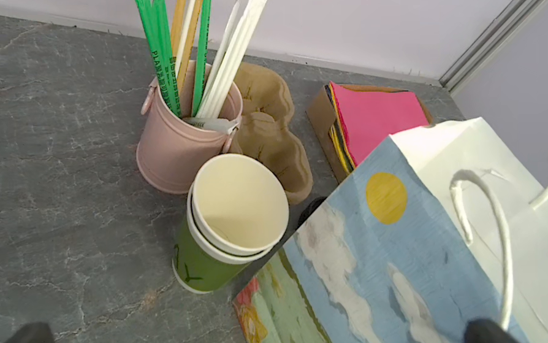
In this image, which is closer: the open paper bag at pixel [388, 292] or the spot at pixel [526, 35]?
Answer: I'd say the open paper bag at pixel [388, 292].
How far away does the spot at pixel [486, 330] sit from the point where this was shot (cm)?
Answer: Its depth is about 9.4 cm.
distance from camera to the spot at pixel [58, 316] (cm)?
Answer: It's about 37.1 cm away.
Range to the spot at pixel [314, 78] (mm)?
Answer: Estimated at 735 mm.
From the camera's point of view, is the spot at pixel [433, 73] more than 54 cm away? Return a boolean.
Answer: True
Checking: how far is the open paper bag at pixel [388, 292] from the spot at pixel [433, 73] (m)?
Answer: Best guess: 0.788 m.
